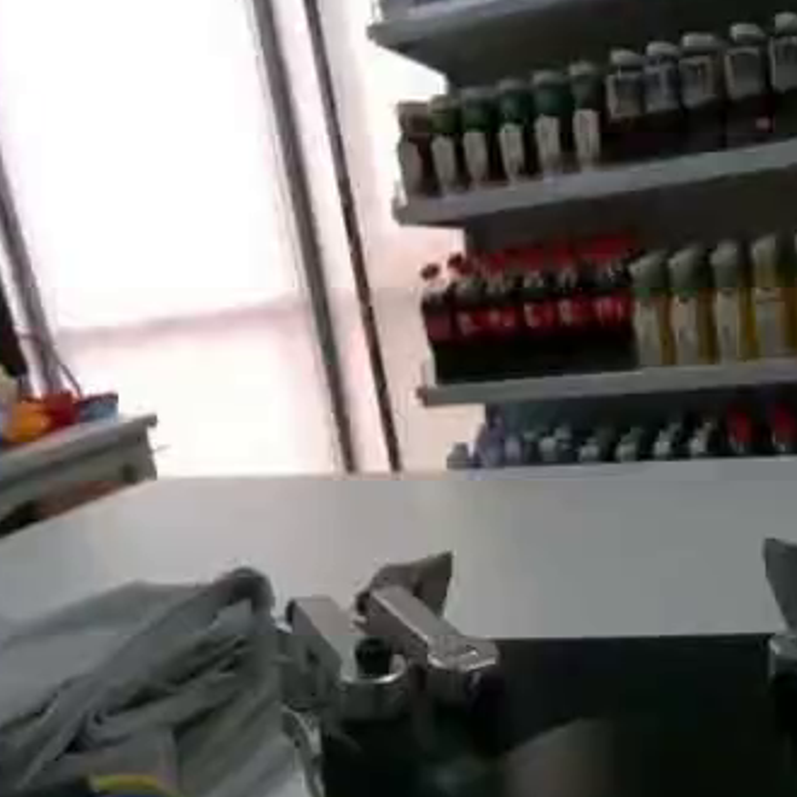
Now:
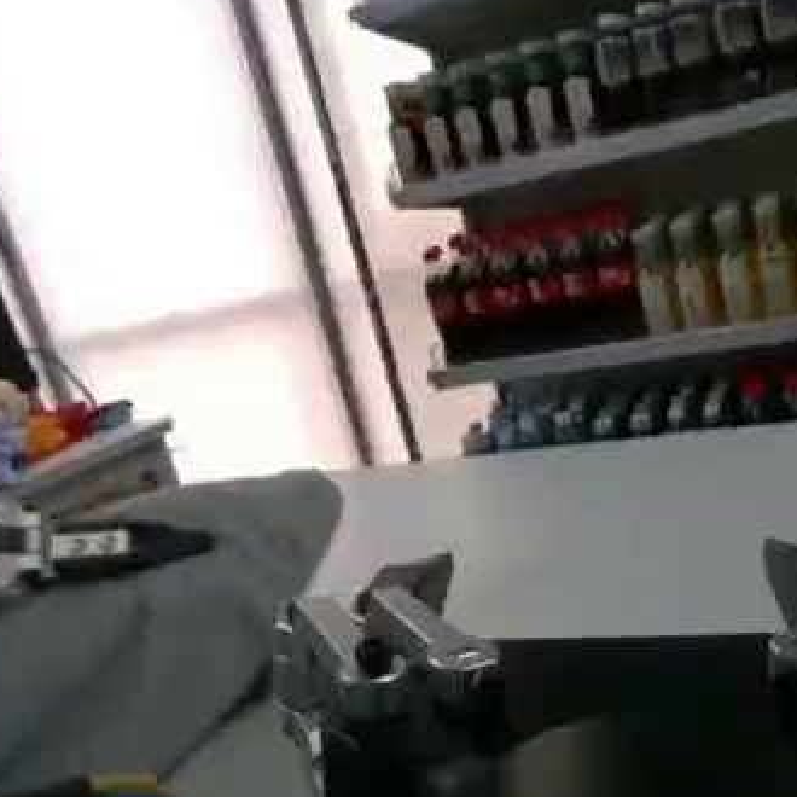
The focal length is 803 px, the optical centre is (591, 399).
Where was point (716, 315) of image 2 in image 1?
[707, 352]
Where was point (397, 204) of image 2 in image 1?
[400, 220]
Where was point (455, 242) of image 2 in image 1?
[454, 261]
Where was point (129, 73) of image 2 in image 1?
[149, 74]
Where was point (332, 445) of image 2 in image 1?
[316, 452]
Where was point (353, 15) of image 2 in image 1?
[371, 33]
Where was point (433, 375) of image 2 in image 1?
[422, 393]
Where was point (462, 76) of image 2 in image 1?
[473, 100]
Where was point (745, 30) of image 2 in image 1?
[753, 75]
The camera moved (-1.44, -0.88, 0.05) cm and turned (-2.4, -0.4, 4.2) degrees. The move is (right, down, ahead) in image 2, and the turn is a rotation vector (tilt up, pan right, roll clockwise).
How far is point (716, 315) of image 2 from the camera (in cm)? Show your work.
In image 1: (707, 352)
Lens distortion: small
With the camera's turn undone = (707, 352) rotated by (2.4, 0.4, -4.2) degrees = (708, 309)
Parallax in x = 708 - 716 = -8 px, too small to triangulate
Depth by eye ≈ 141.0 cm
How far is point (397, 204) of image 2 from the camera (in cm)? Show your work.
In image 1: (400, 220)
Lens distortion: small
With the camera's turn undone = (400, 220) rotated by (2.4, 0.4, -4.2) degrees = (390, 199)
Parallax in x = 390 - 397 = -7 px, too small to triangulate
Depth by eye ≈ 155.6 cm
